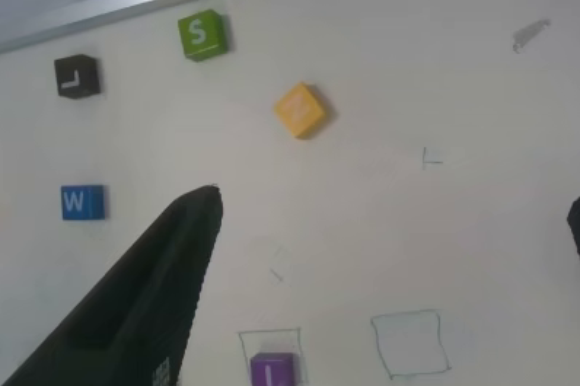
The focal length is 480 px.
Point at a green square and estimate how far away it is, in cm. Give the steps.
Location: (201, 26)
Endpoints: (181, 40), (224, 31)
Span in the image = √((224 - 181)² + (40 - 31)²) = 44 px
Actual span ≈ 3.3 cm
Depth = focal length · actual span / span in the image = 480 · 3.3 / 44 = 36.0 cm
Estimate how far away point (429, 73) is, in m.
0.34
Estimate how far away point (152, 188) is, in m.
0.39
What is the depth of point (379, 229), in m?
0.35
